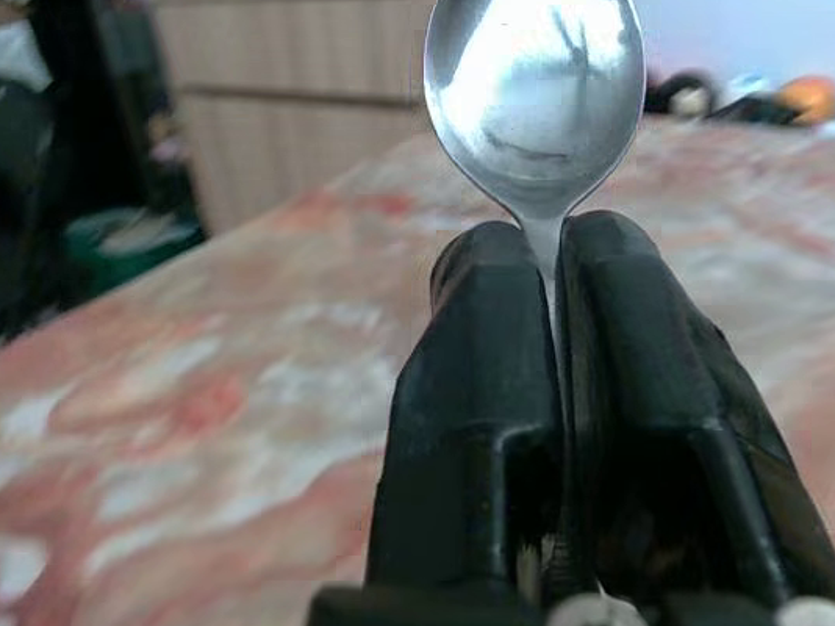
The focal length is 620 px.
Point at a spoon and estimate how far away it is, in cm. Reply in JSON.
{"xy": [532, 55], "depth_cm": 11.1}
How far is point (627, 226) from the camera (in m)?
0.10
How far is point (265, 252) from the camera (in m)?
0.50
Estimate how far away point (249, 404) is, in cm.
33.1
